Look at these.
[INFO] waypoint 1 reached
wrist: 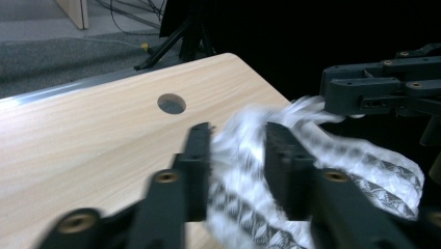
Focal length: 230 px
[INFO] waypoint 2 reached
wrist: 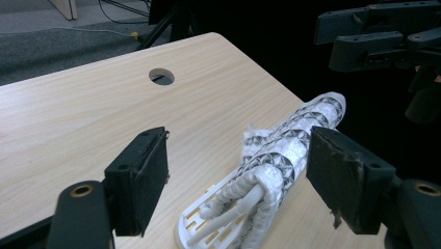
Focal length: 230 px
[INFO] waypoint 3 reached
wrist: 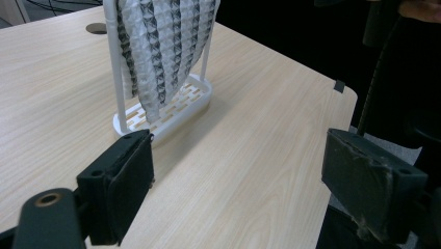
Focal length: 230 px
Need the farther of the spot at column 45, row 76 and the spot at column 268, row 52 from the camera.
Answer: the spot at column 268, row 52
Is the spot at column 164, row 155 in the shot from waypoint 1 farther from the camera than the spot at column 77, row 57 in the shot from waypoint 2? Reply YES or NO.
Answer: NO
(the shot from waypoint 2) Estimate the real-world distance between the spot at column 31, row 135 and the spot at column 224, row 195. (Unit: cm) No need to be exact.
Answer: 28 cm
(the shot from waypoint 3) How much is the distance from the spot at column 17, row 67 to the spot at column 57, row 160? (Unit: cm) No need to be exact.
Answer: 20 cm
